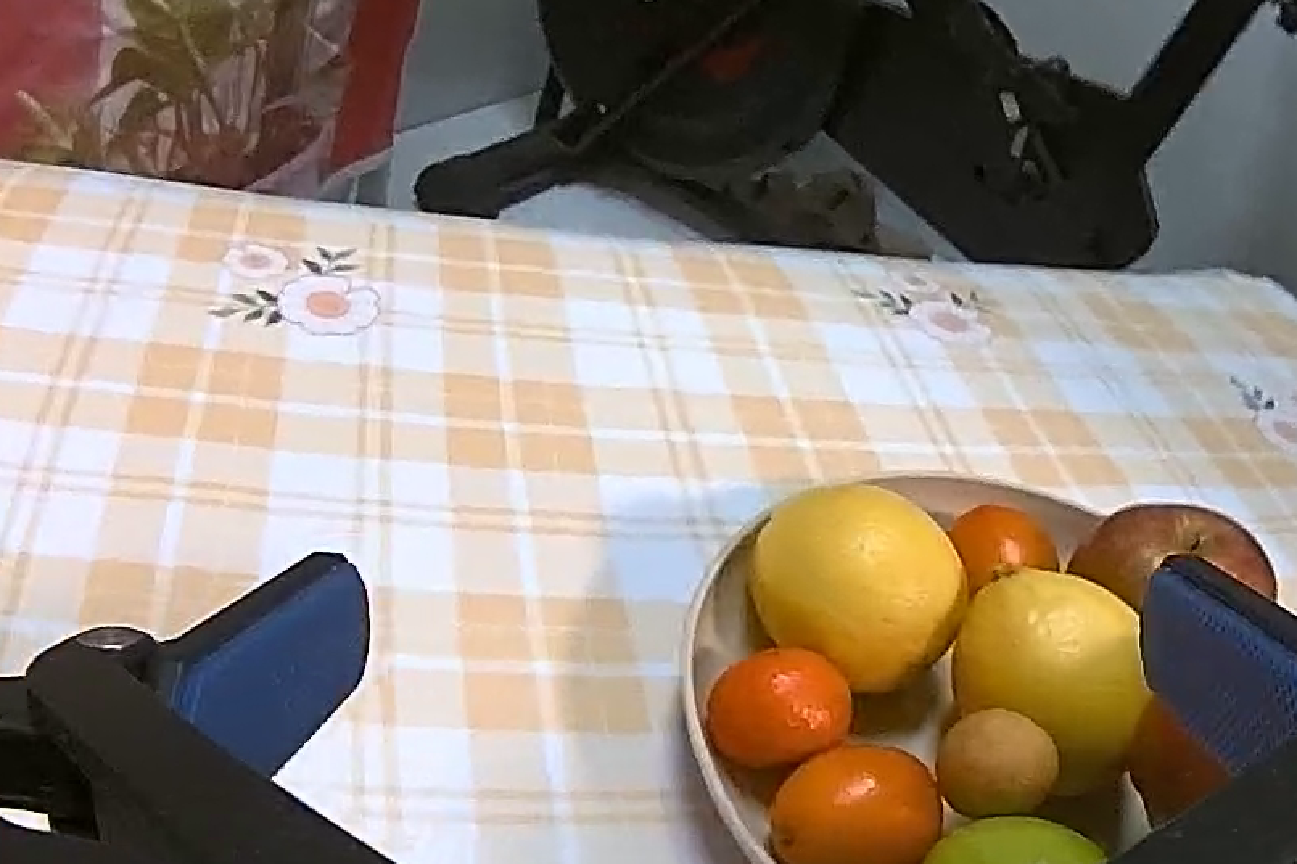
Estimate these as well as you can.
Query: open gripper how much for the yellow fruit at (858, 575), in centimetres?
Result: 5.8 centimetres.
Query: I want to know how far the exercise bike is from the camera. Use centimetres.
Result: 140.2 centimetres.
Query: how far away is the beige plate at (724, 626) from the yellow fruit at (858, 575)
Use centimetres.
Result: 4.2 centimetres.
